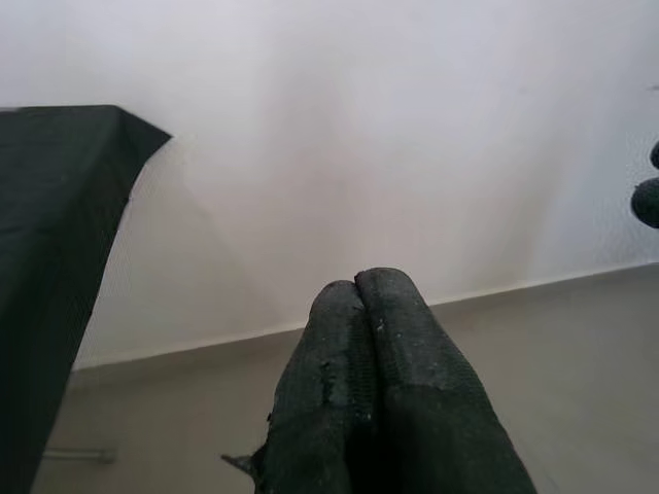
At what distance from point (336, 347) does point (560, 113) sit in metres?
0.966

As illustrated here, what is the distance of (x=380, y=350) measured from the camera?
6.8 centimetres

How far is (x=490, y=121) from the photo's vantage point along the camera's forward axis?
82.6 centimetres

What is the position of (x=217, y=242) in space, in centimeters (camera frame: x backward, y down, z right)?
(-81.6, -0.7, -22.4)

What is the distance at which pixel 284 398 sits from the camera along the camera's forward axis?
0.062 meters

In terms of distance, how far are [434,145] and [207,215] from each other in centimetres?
45.5

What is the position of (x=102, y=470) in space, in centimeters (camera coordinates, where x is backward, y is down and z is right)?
(-78.7, 42.5, -43.5)

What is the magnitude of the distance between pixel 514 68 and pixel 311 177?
432 millimetres

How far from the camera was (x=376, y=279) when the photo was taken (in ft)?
0.292

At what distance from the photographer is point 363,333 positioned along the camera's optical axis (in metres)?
0.071

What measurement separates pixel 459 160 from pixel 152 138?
1.891 ft

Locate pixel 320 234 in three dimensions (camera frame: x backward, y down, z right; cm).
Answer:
(-86.8, -2.4, -2.5)

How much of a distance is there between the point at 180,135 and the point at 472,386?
706 millimetres

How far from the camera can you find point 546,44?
77.6 cm

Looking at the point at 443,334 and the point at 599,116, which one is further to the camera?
the point at 599,116

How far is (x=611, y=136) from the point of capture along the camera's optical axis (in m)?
0.934

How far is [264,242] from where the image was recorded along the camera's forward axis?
0.843 metres

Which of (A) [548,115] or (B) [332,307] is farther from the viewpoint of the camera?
(A) [548,115]

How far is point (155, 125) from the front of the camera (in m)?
0.665

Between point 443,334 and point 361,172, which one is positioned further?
point 361,172

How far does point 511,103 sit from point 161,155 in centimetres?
65.8
